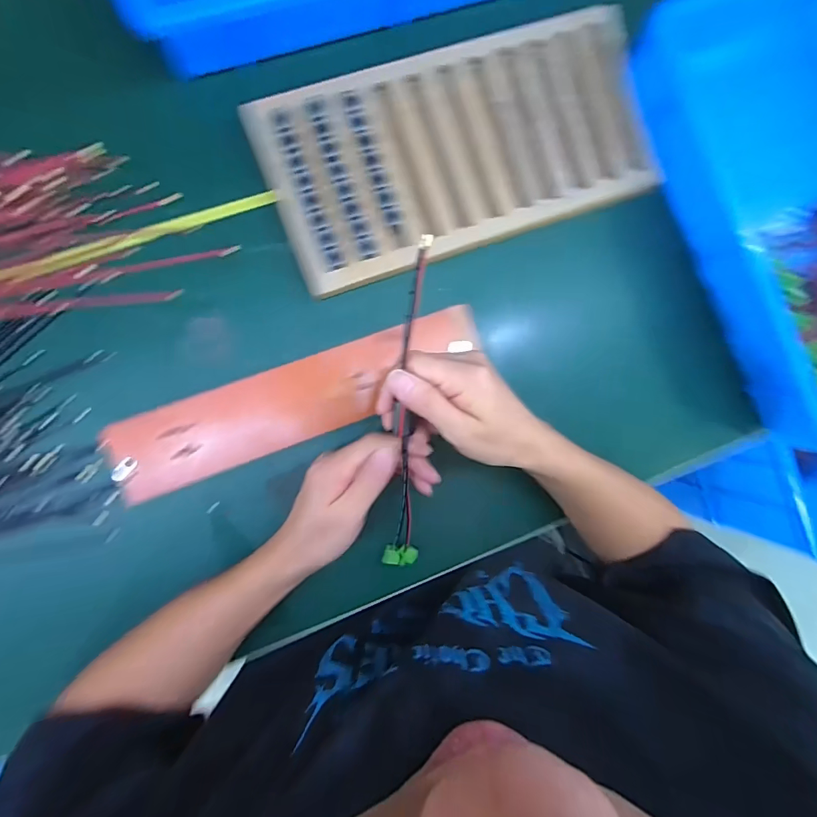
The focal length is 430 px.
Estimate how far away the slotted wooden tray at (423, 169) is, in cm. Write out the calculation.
Edges: (275, 201), (632, 95)
True size ≈ 35.0 cm
Size in pixels = √((632 − 275)² + (201 − 95)²) = 372 px
Depth = focal length × true size ÷ size in pixels = 430 × 35.0 ÷ 372 = 40.5 cm
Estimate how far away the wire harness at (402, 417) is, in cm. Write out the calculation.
Edges: (418, 242), (404, 565)
True size ≈ 25.3 cm
Size in pixels = √((418 − 404)² + (565 − 242)²) = 323 px
Depth = focal length × true size ÷ size in pixels = 430 × 25.3 ÷ 323 = 33.7 cm
